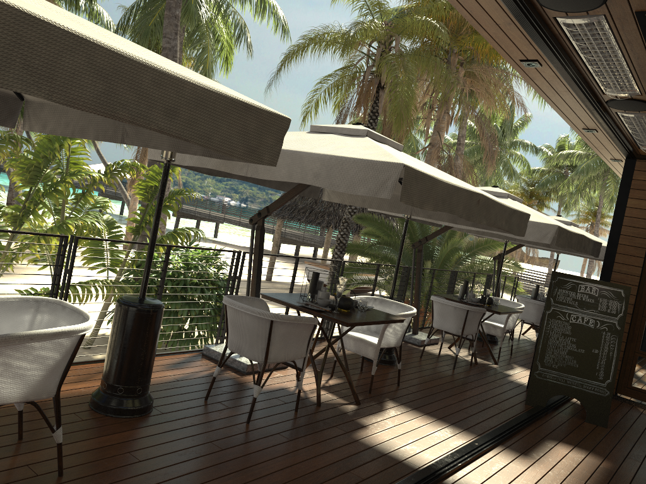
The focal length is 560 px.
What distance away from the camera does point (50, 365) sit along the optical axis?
2.57 m

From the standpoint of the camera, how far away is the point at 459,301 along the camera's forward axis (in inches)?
284

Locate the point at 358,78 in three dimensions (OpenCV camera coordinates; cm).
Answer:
(97, -417, 1524)

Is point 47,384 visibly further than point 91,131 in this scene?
No

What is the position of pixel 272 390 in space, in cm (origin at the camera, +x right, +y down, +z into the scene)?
(-41, 131, 461)

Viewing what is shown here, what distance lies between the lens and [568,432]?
5.09m

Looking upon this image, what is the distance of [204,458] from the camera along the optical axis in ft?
10.5

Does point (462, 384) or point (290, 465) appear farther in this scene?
point (462, 384)

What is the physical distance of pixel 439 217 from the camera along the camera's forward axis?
5.55 meters

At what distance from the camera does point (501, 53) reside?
168 inches

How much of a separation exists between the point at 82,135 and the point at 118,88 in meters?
1.76

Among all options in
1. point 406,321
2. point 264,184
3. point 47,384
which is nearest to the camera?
point 47,384

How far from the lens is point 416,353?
7087 mm

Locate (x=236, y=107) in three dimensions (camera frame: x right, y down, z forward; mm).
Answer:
(-319, -459, 2072)

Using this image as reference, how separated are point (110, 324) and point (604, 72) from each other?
11704 millimetres

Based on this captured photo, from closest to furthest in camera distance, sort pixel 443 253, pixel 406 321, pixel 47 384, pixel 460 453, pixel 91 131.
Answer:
pixel 47 384, pixel 91 131, pixel 460 453, pixel 406 321, pixel 443 253

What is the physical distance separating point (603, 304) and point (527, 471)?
2.51 m

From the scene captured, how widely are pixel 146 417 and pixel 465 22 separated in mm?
15412

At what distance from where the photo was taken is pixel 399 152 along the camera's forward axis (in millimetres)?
4385

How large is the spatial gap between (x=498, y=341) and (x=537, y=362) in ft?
10.7

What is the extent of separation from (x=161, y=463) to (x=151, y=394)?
1.02 m

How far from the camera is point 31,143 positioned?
27.6ft

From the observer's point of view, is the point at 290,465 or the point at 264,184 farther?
the point at 264,184
